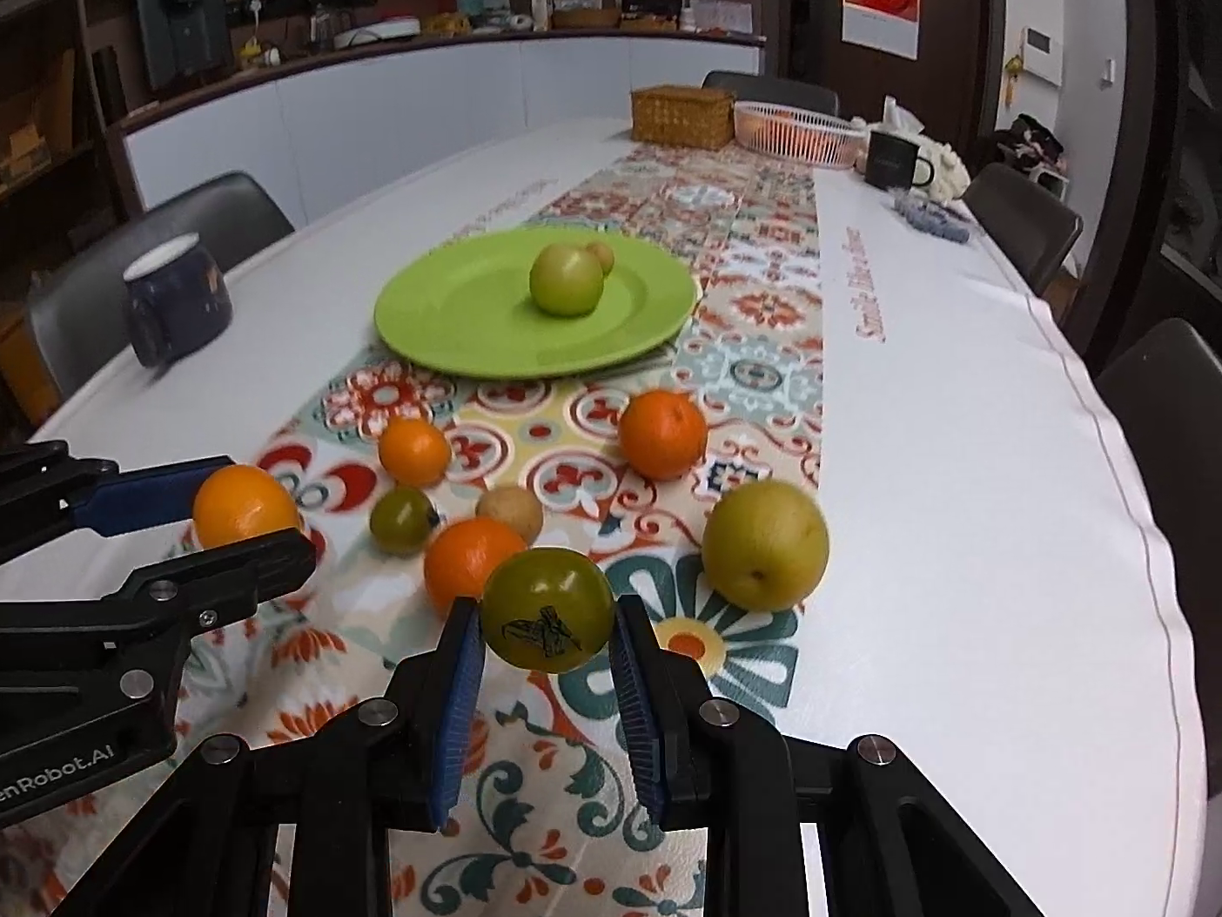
More than 0.4 inches wide: is that true of the green fruit near 546,604? Write 1 for yes and 0 for no. 1
what is distance between the white basket near 773,129 and the green fruit near 546,604
Tell me briefly. Just about 36.7 inches.
Quick check: how far is the patterned tile runner near 550,891 from the wicker box near 676,117? Tell me briefly. approx 38.0 inches
